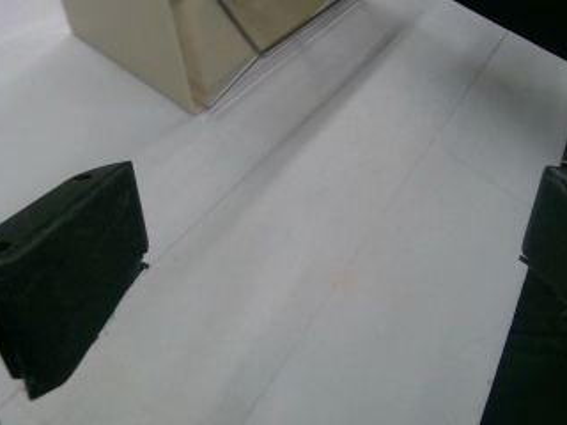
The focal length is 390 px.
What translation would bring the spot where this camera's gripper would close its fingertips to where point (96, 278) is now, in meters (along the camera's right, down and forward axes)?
(-0.047, 0.017, -0.032)

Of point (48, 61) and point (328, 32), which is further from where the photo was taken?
point (328, 32)

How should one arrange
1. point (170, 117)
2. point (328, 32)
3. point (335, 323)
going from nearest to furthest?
point (335, 323)
point (170, 117)
point (328, 32)

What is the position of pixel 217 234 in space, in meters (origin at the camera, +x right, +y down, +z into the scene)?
(-0.041, 0.014, 0.242)

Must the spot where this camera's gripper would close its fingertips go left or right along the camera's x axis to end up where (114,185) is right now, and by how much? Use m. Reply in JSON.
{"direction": "left", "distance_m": 0.046}

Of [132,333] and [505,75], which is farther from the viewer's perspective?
[505,75]

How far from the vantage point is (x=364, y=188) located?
28.1 cm

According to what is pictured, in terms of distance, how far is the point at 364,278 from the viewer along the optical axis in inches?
9.58

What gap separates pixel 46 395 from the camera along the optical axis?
18.5 centimetres

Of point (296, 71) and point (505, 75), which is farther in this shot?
point (505, 75)

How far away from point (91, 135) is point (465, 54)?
14.54 inches

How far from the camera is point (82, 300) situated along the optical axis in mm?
72

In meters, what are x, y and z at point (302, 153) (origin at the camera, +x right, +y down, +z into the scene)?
(0.014, -0.044, 0.288)

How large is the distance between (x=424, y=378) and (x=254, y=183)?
0.16 metres

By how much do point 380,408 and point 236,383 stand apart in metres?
0.08

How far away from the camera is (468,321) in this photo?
24.1cm

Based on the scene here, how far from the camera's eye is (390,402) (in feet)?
0.68

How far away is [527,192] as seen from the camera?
310mm

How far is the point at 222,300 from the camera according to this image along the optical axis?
0.22 meters

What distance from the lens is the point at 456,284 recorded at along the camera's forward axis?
0.828 feet

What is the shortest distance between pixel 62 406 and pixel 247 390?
0.09 m

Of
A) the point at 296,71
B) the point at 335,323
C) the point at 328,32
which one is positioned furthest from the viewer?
the point at 328,32

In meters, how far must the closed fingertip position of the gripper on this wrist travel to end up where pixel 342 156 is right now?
0.19

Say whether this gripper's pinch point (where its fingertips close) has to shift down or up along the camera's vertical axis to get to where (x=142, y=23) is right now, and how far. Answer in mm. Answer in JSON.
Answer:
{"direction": "up", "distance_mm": 116}

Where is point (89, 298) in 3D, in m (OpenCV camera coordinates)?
(-0.036, 0.016, 0.073)

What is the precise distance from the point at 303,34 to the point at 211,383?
0.31m

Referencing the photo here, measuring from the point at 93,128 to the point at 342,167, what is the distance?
0.578 feet
